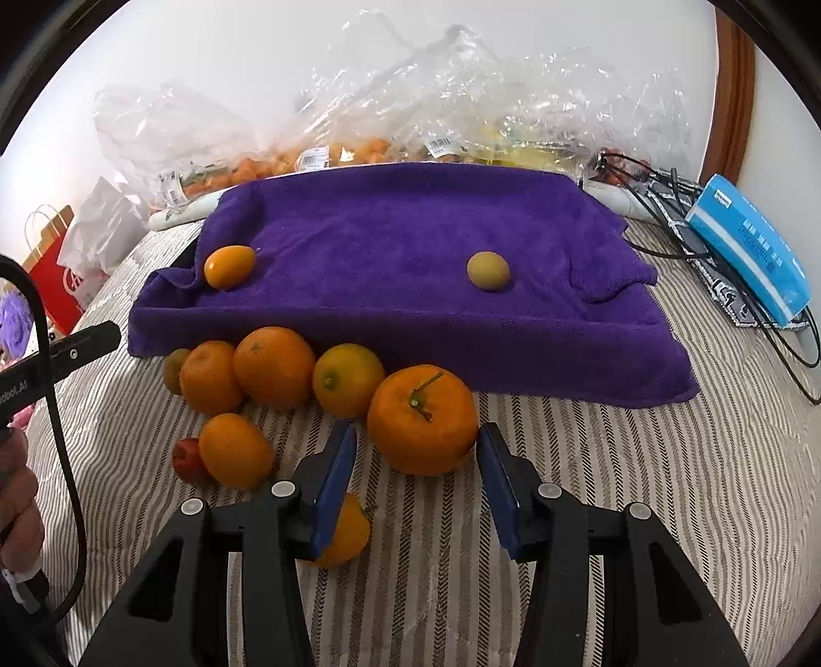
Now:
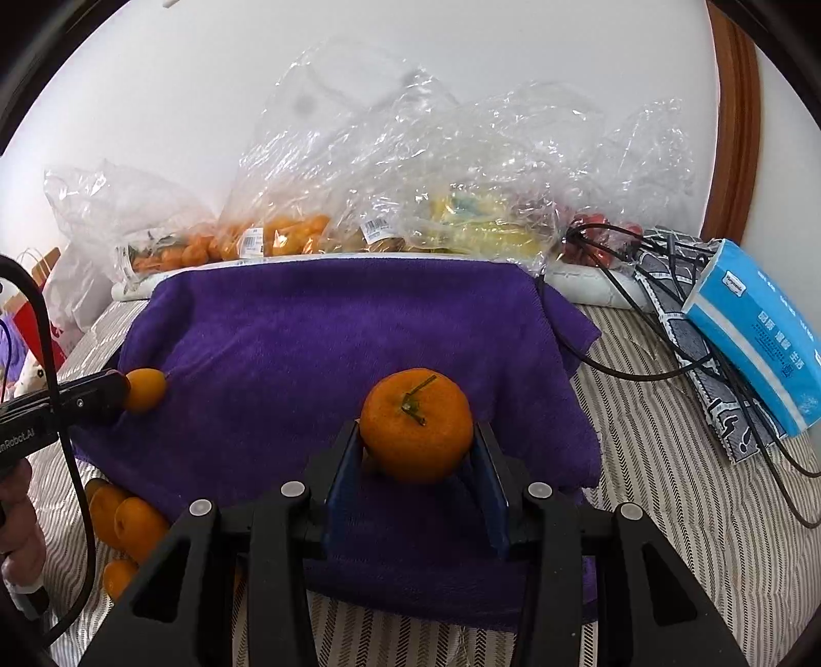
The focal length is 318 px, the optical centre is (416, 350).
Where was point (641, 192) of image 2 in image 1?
[648, 137]
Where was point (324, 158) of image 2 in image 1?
[382, 91]
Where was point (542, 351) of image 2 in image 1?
[594, 222]
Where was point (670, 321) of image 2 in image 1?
[676, 226]
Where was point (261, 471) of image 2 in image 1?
[389, 304]
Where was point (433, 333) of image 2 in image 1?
[505, 217]
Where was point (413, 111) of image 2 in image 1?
[462, 58]
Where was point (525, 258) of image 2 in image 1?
[569, 169]
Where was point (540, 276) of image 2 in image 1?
[580, 184]
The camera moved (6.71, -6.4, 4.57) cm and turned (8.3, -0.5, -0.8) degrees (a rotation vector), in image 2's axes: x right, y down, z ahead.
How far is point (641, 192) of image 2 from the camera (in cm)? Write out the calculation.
Same point in image 1: (648, 137)
Lens distortion: too large to triangulate
Estimated depth: about 26.5 cm
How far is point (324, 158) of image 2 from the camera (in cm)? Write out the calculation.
Same point in image 1: (382, 91)
Lens distortion: too large to triangulate
Estimated depth: about 29.5 cm
